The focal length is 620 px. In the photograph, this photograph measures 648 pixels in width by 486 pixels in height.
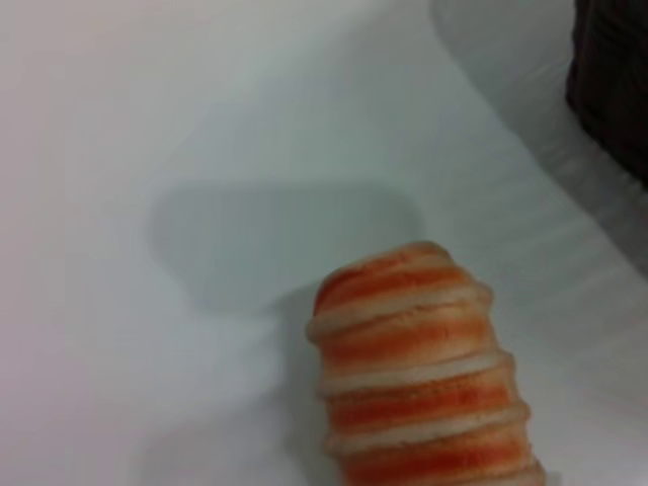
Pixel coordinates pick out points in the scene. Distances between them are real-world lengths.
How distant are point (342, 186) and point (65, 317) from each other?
118 mm

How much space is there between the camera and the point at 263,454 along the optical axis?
21.9 centimetres

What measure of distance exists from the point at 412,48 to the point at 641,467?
0.184m

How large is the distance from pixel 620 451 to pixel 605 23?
0.468 ft

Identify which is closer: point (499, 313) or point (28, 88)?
point (499, 313)

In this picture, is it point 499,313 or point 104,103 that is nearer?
point 499,313

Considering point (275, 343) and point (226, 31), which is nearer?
point (275, 343)

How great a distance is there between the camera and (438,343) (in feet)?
0.589

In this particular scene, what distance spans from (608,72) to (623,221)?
6.3 cm

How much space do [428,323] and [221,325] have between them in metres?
0.087

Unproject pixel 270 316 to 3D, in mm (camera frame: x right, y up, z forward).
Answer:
(-18, -27, 234)

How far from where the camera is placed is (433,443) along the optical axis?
0.570ft

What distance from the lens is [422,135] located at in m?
0.255

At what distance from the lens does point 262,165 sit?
0.253m

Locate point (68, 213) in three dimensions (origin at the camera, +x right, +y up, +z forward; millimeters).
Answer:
(-100, 13, 249)

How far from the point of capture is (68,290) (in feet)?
0.785

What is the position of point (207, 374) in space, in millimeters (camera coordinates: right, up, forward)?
(-41, -47, 228)

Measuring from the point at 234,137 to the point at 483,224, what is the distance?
0.107 metres

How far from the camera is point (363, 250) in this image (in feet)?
0.789

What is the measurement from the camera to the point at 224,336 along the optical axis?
232 millimetres

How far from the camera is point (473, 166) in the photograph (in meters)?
0.250
